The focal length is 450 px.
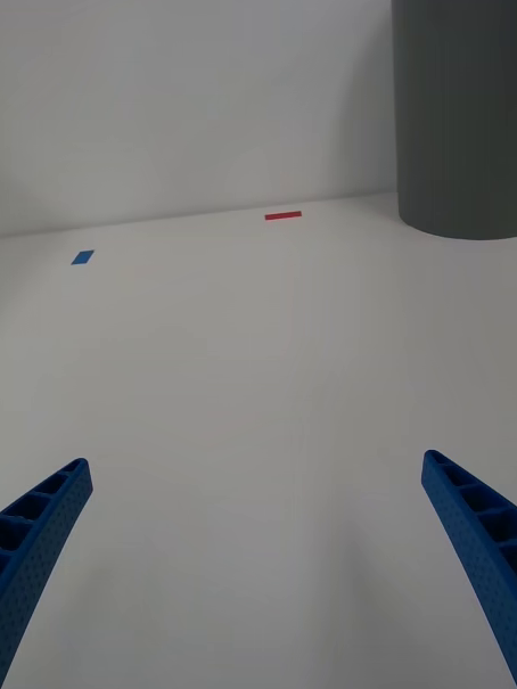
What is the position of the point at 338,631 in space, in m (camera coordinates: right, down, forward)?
(0.029, 0.104, 0.161)

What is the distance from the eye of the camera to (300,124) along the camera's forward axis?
1.754 feet

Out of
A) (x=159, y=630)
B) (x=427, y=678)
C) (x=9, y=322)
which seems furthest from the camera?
(x=9, y=322)

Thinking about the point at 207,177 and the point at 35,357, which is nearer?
the point at 35,357

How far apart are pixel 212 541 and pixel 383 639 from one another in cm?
7.9

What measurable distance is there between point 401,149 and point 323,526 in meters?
0.405

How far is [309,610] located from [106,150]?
55.4 centimetres

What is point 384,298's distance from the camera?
14.58 inches

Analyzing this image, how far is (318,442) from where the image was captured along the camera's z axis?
24.7 cm

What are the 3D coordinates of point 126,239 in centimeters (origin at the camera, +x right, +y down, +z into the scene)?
(-16.4, -13.1, 55.7)

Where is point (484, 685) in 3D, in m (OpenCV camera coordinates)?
(0.072, 0.109, 0.143)

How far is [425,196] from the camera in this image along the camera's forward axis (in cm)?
45.2

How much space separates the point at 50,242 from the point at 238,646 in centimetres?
56.0

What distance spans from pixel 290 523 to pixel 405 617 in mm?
60

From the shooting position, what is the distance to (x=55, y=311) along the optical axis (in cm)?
42.0

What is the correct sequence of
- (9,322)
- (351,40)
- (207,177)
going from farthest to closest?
(207,177)
(351,40)
(9,322)

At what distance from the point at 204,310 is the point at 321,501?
0.218 meters

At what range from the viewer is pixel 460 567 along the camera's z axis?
17.6 cm

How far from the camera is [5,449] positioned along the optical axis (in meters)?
0.272

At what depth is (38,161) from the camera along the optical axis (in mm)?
560

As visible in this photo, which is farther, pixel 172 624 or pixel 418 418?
pixel 418 418

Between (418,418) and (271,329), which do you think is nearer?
(418,418)

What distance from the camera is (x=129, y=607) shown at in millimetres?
178
